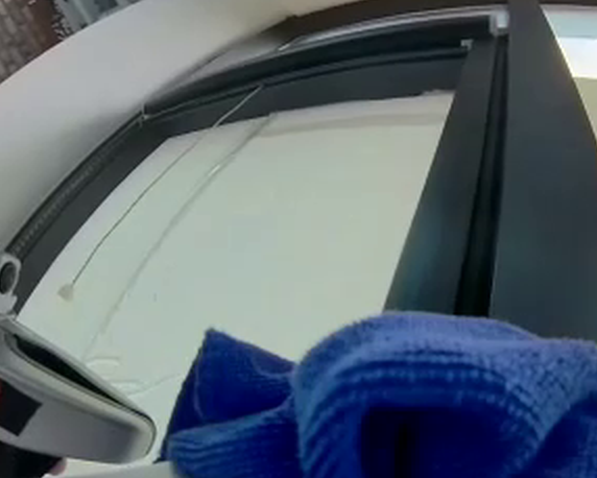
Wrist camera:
- What is the distance between the camera and the surface at column 445, row 249 (cm)? Answer in JSON.
- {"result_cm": 14.3}
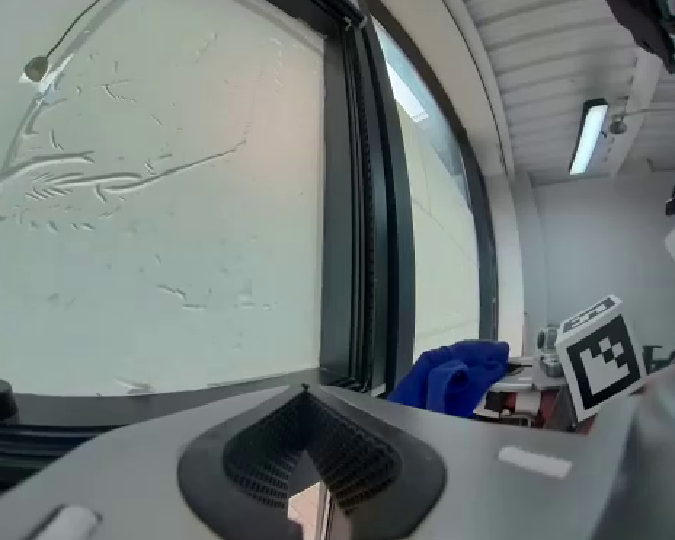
- What is the distance between the camera and the surface at column 384, row 149 (cm)? Answer in JSON.
- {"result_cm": 33.8}
